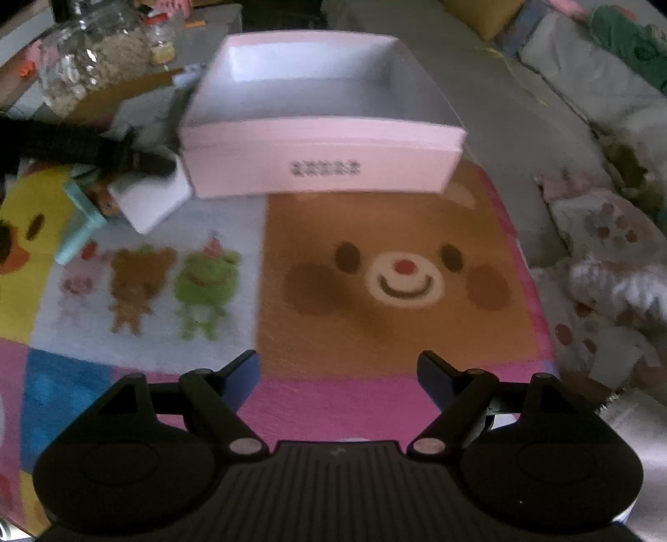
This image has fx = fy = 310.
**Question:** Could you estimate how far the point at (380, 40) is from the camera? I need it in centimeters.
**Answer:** 26.9 cm

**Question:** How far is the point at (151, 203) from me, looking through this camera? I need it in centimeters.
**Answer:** 19.1 cm

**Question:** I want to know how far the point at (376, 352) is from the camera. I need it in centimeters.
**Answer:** 17.9 cm

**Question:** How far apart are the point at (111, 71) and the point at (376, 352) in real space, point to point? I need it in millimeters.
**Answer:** 686 mm

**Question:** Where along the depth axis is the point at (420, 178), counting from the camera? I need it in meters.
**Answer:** 0.221 m

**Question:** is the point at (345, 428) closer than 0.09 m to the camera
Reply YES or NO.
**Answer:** NO

